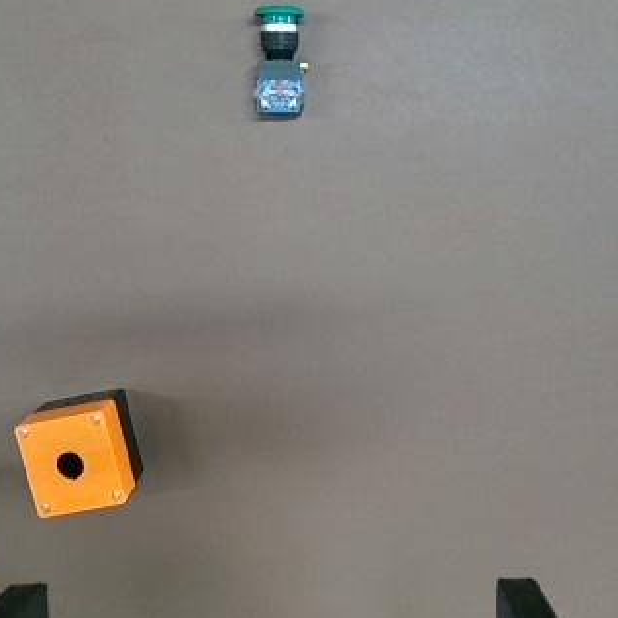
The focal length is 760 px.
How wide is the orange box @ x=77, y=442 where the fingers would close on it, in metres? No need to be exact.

0.09

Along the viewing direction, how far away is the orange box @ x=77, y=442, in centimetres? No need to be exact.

59

